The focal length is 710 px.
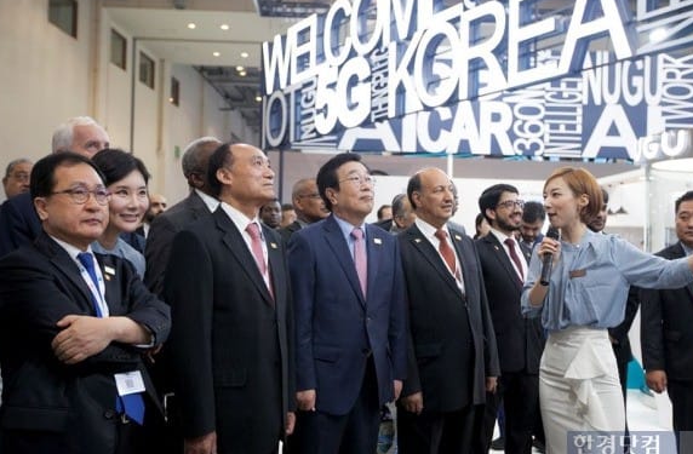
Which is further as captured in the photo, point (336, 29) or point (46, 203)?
point (336, 29)

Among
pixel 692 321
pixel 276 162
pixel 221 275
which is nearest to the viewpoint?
pixel 221 275

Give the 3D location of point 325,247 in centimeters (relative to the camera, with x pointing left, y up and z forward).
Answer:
(9, -9, 297)

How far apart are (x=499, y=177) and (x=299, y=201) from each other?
20.1 ft

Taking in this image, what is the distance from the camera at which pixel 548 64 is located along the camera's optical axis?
546 centimetres

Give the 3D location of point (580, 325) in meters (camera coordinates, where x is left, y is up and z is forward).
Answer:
(-0.99, -0.41, 3.00)

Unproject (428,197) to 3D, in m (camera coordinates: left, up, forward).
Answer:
(-0.40, 0.14, 3.46)

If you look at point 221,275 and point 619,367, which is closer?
point 221,275

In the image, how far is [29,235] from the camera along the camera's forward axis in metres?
2.45

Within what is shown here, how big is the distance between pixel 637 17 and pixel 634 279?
245 centimetres

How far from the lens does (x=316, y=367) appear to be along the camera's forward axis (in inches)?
113

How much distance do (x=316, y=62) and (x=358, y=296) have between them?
5.89m

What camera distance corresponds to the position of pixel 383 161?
35.6 ft

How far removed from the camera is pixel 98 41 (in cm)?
1174

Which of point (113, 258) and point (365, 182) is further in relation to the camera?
point (365, 182)

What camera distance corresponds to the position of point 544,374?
314 cm

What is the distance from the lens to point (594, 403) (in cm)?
292

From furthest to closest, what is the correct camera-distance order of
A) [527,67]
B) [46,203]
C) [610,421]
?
[527,67] → [610,421] → [46,203]

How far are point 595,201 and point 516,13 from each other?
10.5ft

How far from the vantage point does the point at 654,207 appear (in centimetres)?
653

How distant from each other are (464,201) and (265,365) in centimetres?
681

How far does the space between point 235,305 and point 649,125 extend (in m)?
8.16

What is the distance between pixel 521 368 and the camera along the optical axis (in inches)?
154
